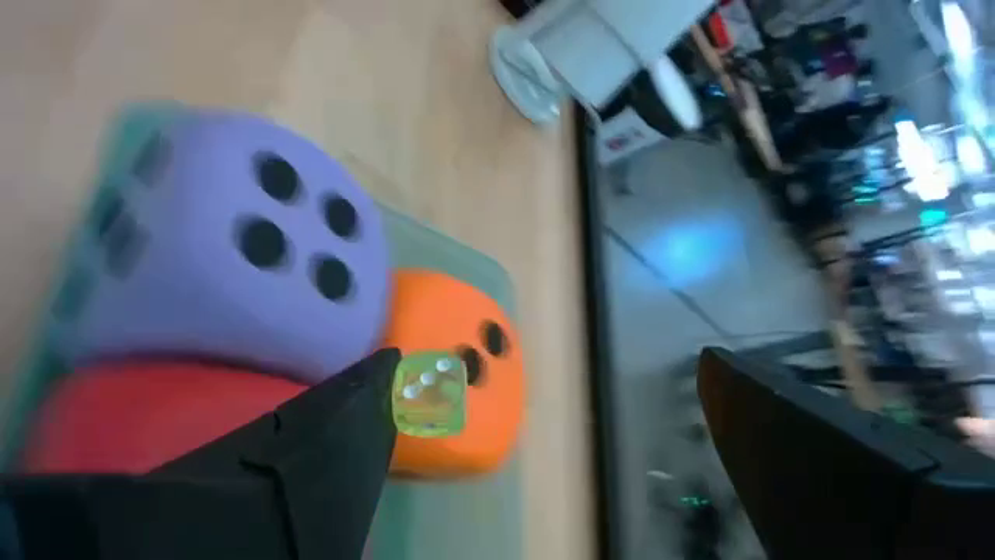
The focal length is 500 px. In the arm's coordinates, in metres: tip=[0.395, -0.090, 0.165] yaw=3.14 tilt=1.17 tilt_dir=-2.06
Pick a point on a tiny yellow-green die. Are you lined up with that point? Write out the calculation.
Tiny yellow-green die: pixel (426, 394)
Where the gripper would land if it went straight down: (228, 479)
Error right in the image ~ -0.022 m, ignoring height (the point only appears right of the landing spot because of the viewpoint)
Error up in the image ~ -0.008 m, ignoring height (the point only appears above the landing spot because of the viewpoint)
Image right, in the arm's axes = (cos(yaw), sin(yaw)) = (cos(3.14), sin(3.14)) = (-1.000, 0.002)
Image up, in the arm's axes = (-sin(yaw), cos(yaw)) = (-0.002, -1.000)
Move = error right * image right + error up * image up = -0.022 * (-1.000, 0.002) + (-0.008) * (-0.002, -1.000) = (0.022, 0.008) m
New position = tip + move = (0.395, -0.090) + (0.022, 0.008) = (0.417, -0.082) m
Distance to move = sqrt(0.022**2 + 0.008**2) = 0.023 m
Lined up (within 0.02 m)? 0.023 >= 0.02, so no
